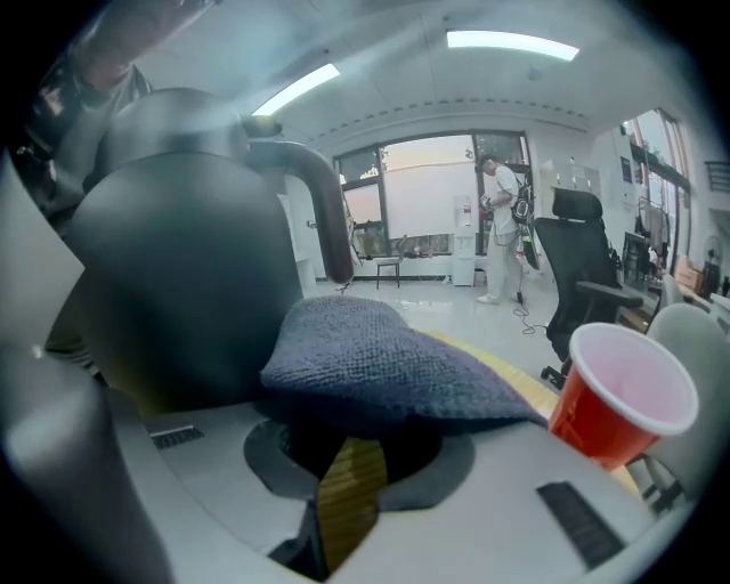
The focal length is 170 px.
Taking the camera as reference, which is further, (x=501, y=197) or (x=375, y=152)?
(x=375, y=152)

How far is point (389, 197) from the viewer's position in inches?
114.19

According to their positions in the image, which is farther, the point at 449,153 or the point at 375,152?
the point at 375,152

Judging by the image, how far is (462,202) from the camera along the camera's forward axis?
7.174 ft

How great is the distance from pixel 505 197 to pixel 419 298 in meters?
1.550

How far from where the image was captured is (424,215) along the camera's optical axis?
9.138ft

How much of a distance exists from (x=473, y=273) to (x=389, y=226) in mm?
1703

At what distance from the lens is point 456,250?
235.8 centimetres

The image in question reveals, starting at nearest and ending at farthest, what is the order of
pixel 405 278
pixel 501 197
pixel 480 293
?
pixel 501 197 < pixel 480 293 < pixel 405 278

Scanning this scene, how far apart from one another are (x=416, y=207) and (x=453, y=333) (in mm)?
2364

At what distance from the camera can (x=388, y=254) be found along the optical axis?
3.299m

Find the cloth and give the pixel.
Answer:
(375, 358)

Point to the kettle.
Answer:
[171, 285]

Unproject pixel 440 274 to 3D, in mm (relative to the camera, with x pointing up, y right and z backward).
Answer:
(419, 1303, -2836)

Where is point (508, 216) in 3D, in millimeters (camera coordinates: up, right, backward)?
(848, 1465, -1381)

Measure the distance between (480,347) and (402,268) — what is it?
2083 millimetres

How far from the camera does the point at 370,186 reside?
2948 millimetres

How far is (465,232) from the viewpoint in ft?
7.330

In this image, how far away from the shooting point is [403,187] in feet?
9.003
